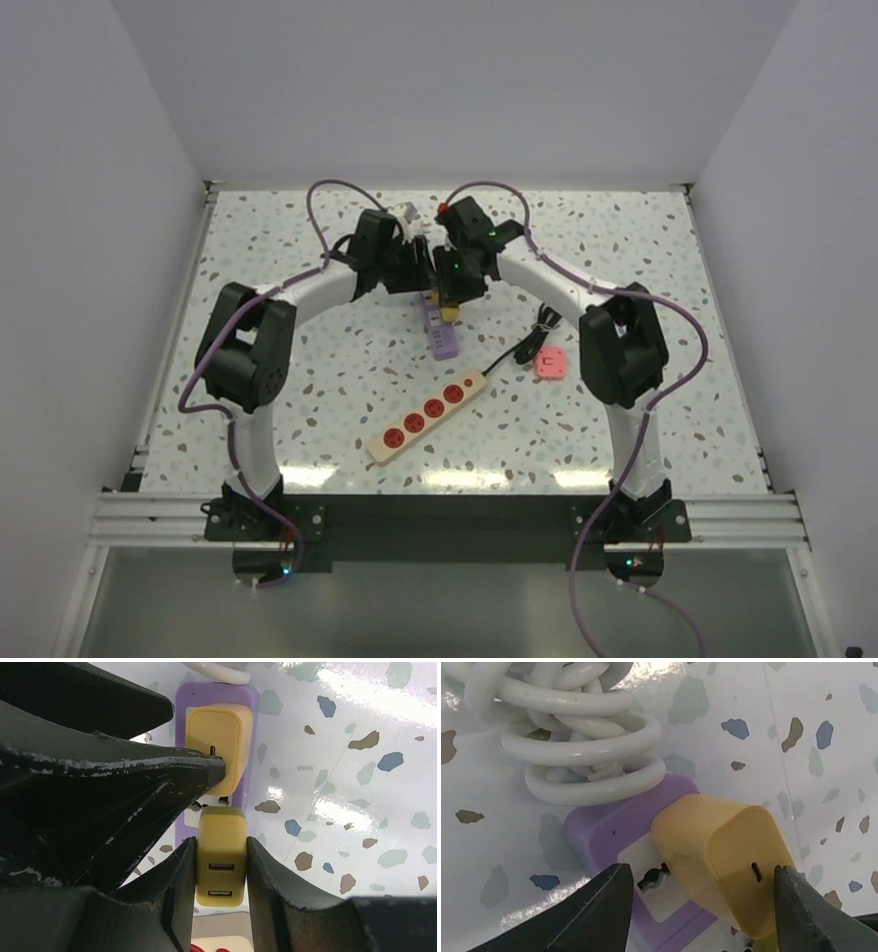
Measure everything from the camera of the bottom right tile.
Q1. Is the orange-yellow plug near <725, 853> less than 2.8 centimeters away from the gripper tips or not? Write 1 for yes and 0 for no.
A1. 1

